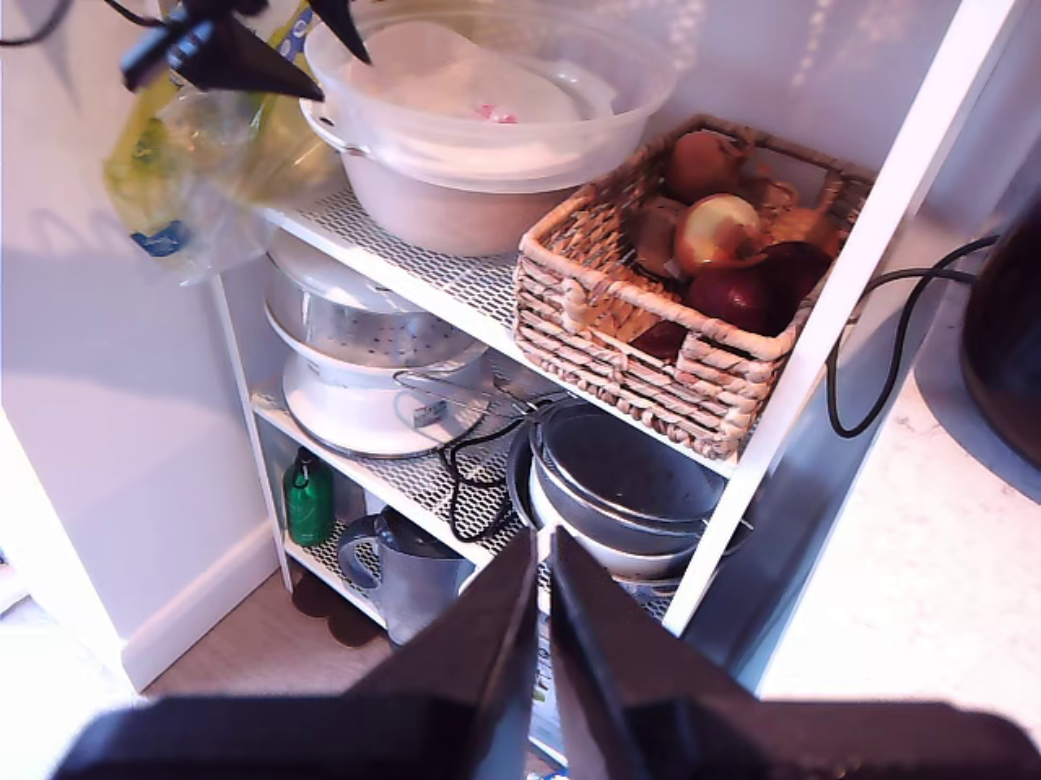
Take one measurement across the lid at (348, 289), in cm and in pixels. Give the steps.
True span ≈ 14.3 cm
Edge pixels: (272, 248), (390, 313)
Apparent span = sqrt((390 - 272)^2 + (313 - 248)^2) = 135 px
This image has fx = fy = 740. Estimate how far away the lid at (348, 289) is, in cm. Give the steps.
Depth = focal length * true span / apparent span = 740 * 14.3 / 135 = 78.4 cm
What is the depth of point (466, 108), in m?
0.63
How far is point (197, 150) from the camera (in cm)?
67.1
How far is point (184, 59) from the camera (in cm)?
40.6
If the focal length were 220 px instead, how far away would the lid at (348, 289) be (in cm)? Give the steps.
Depth = focal length * true span / apparent span = 220 * 14.3 / 135 = 23.3 cm
